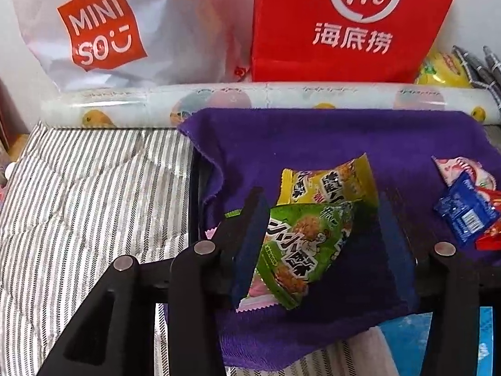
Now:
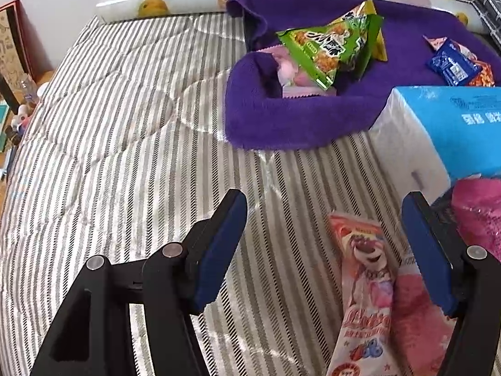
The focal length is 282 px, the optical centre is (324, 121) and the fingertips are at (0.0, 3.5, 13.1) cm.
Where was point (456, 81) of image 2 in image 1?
[467, 234]
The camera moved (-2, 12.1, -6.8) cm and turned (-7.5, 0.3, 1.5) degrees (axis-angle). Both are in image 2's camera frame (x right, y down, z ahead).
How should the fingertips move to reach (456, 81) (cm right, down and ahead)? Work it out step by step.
Match in image 1: (467, 234)
Lens distortion: too large to triangulate
Estimated depth: about 30.8 cm
Right of the camera: about 15.8 cm
Down from the camera: about -4.7 cm
From the fingertips = (right, down, depth) - fingertips = (15.8, -4.7, 30.8) - (0.0, 3.5, 13.1) = (15.8, -8.2, 17.7) cm
Between the fingers? no
